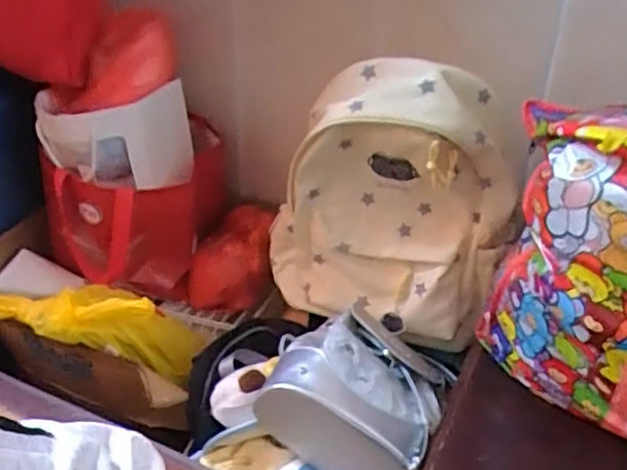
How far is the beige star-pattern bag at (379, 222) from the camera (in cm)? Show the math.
Opposite edges: (468, 72), (393, 332)
Actual size ≈ 36.9 cm
Apparent size = √((468 − 393)² + (332 − 72)²) = 271 px
Focal length ≈ 660 px
Depth = focal length × actual size ÷ apparent size = 660 × 36.9 ÷ 271 = 89.9 cm
